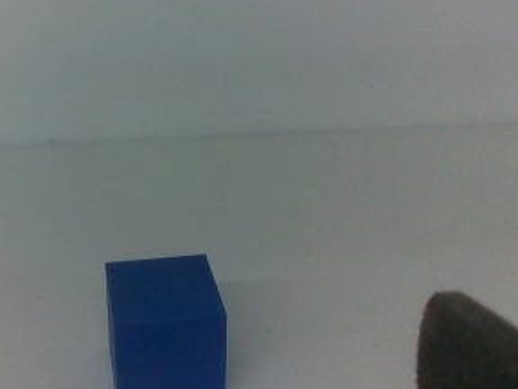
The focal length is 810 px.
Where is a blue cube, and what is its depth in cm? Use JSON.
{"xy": [166, 305], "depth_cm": 36.0}
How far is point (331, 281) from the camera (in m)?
0.465
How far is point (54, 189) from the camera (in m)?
0.573
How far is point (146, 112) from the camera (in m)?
0.635
